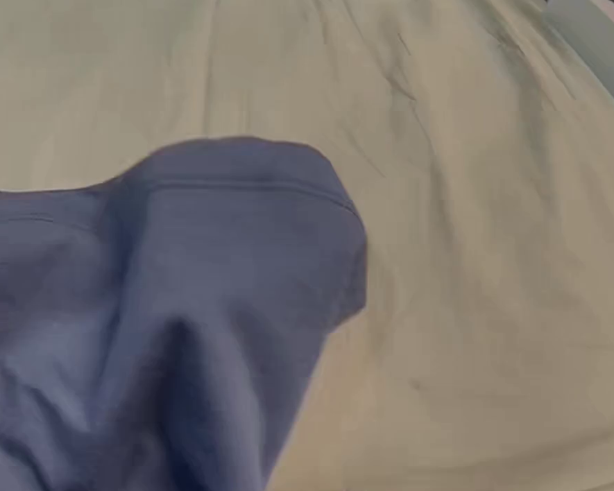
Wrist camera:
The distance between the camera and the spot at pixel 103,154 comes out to 12.1 centimeters.
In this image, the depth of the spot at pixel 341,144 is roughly 14.7 centimeters.
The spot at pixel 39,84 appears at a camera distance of 13.6 centimeters.
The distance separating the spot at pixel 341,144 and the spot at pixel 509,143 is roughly 9.4 centimeters.
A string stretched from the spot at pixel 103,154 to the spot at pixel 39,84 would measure 5.9 centimeters.
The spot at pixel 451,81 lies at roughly 19.5 centimeters from the camera.
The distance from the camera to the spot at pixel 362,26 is 20.5 centimeters.
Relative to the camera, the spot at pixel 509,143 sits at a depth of 18.1 centimeters.
